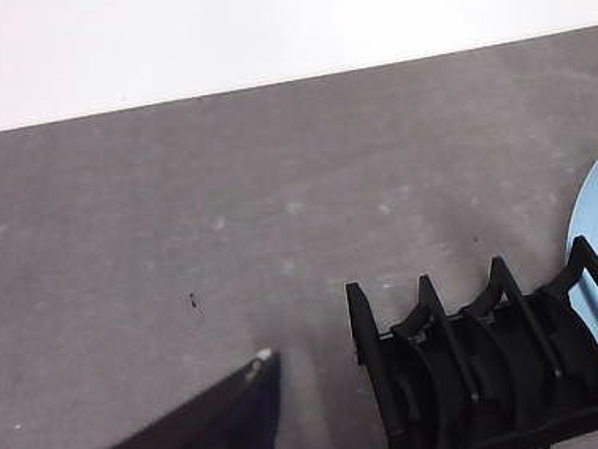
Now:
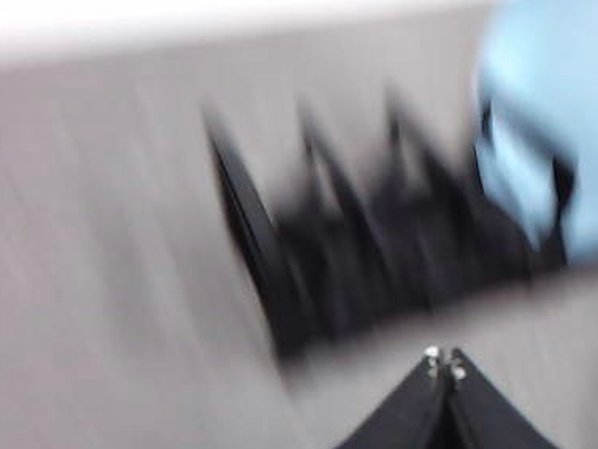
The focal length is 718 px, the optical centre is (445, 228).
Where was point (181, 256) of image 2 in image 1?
[322, 371]
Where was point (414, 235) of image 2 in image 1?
[509, 381]
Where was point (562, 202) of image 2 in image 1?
out of view
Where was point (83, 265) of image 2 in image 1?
hidden
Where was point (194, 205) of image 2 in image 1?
[330, 314]
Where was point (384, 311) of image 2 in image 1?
out of view
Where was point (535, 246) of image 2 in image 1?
out of view
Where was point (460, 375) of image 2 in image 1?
on the gripper
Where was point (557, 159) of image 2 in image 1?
out of view
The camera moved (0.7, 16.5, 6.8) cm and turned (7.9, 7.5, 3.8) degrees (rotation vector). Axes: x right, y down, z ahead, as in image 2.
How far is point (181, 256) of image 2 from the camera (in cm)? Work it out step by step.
In image 1: (322, 371)
Lens distortion: small
Without the rotation = (322, 371) rotated by (-7.9, -7.5, -3.8) degrees = (229, 496)
Shift in y = 496 - 256 = 240 px
Pixels from centre = 496 - 228 = 268 px
Depth = (focal length * move down - pixels from centre * move ahead) / shift = (718 * 16.5 - 268 * 6.8) / 240 = (11847 - 1822.4) / 240 = 10024.6 / 240 = 41.8 cm
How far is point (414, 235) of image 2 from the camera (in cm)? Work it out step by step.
In image 1: (509, 381)
Lens distortion: small
Without the rotation = (509, 381) rotated by (-7.9, -7.5, -3.8) degrees = (429, 486)
Shift in y = 486 - 235 = 251 px
Pixels from centre = 486 - 228 = 258 px
Depth = (focal length * move down - pixels from centre * move ahead) / shift = (718 * 16.5 - 258 * 6.8) / 251 = (11847 - 1754.4) / 251 = 10092.6 / 251 = 40.2 cm
